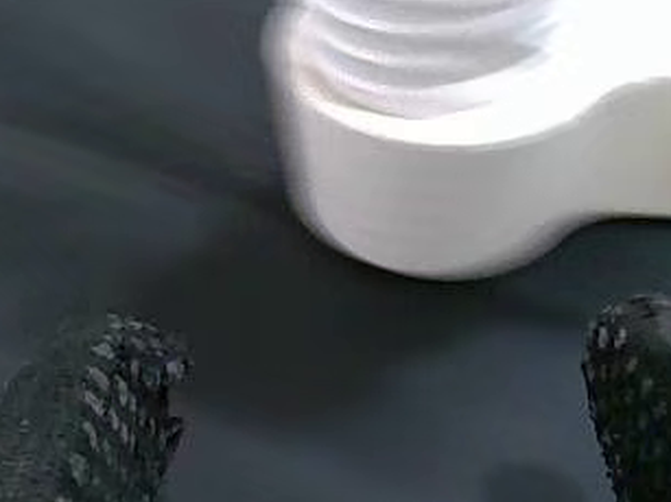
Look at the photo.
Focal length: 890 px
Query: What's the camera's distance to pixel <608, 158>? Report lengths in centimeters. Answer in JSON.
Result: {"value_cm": 16.2}
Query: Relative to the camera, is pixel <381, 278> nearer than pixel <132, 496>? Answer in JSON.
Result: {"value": false}
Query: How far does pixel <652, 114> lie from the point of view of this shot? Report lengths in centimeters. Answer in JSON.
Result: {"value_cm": 15.5}
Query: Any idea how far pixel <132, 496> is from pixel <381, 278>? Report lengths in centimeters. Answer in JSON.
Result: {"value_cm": 10.1}
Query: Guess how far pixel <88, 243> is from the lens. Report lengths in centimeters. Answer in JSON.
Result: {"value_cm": 19.2}
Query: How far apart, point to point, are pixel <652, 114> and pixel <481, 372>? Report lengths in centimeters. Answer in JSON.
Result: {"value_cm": 5.4}
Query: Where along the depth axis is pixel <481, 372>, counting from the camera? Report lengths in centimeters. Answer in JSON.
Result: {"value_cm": 15.8}
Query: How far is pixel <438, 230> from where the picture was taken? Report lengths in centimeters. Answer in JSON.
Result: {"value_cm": 15.7}
